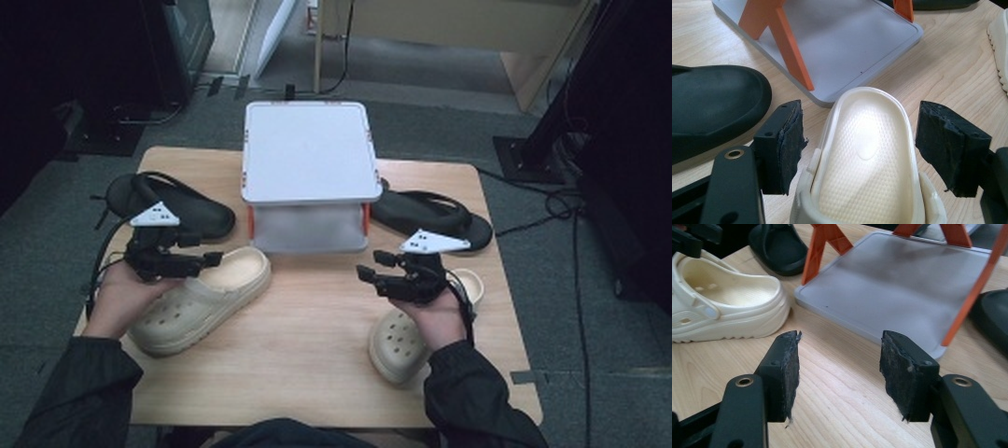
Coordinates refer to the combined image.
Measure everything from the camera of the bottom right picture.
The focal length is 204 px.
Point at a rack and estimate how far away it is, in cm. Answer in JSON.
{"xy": [906, 284], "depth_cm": 31.2}
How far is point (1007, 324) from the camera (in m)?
0.22
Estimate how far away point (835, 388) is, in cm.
23.1
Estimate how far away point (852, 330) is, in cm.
28.0
